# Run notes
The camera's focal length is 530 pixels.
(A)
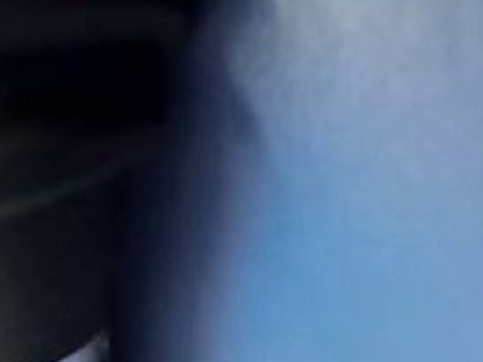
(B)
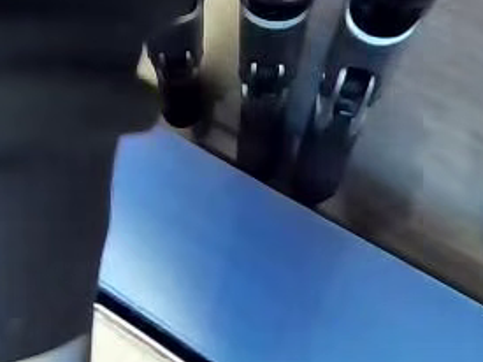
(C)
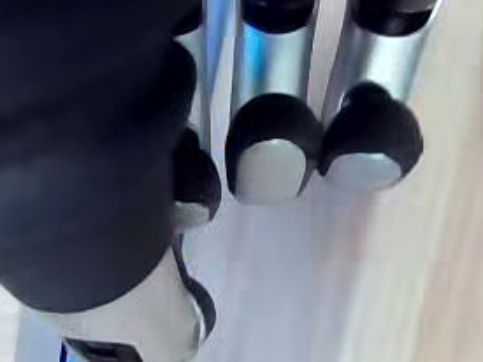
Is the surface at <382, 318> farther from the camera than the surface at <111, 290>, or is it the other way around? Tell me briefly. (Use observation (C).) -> That would be the surface at <382, 318>.
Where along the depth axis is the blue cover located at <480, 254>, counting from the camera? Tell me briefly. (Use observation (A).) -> About 7.5 centimetres.
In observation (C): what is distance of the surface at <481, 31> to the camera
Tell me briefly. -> 13.7 centimetres from the camera.
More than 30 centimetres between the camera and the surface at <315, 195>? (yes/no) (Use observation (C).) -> no
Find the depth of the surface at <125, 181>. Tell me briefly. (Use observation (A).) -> 9.2 centimetres, roughly.
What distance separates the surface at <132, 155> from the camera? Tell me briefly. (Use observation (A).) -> Approximately 8.4 centimetres.
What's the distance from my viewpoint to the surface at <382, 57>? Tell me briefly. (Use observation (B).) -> It's roughly 11.0 centimetres from the lens.
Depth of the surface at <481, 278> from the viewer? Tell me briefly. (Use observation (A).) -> Roughly 7.5 centimetres from the viewpoint.
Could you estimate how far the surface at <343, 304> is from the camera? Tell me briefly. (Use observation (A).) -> I'd say 8.2 centimetres.
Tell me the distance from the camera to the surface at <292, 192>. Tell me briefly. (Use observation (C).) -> It's 13.7 centimetres away.
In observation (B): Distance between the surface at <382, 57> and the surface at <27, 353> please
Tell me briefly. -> Close to 8.6 centimetres.
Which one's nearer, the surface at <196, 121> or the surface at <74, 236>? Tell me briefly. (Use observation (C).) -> The surface at <74, 236> is nearer.
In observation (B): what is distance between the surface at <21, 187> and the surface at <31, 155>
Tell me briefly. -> My estimate is 0.3 centimetres.
